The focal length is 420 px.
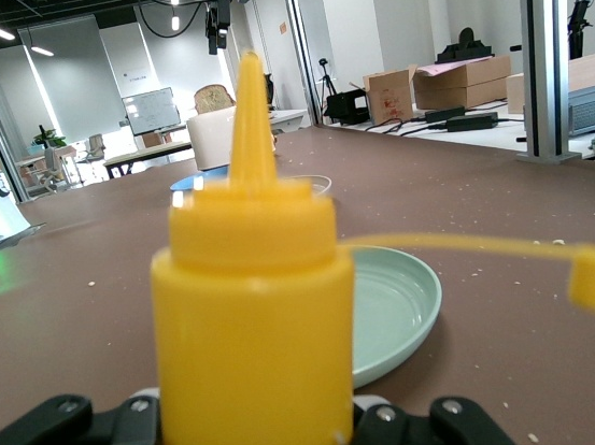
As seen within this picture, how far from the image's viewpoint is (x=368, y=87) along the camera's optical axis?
4.491 ft

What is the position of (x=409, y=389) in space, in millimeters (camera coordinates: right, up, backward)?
(67, -100, -250)

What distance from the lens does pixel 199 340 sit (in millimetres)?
85

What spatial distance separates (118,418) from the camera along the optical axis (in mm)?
105

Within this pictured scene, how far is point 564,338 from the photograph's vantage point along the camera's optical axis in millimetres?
262

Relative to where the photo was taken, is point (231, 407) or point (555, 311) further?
point (555, 311)

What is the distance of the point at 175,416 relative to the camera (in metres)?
0.091

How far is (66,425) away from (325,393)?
60mm

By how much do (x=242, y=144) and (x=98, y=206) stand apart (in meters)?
1.091

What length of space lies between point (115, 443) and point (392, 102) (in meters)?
1.372

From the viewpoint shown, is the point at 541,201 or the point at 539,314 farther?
the point at 541,201

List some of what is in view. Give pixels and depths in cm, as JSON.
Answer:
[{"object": "bottle", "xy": [253, 283], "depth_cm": 8.5}]

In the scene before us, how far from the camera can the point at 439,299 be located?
0.285m

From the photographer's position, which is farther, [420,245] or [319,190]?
[319,190]

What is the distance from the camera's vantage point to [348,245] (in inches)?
18.61

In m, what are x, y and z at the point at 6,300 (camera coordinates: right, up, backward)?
(-0.393, -0.106, -0.550)

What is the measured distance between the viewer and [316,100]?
1676 millimetres

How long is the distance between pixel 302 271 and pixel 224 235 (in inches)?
0.72
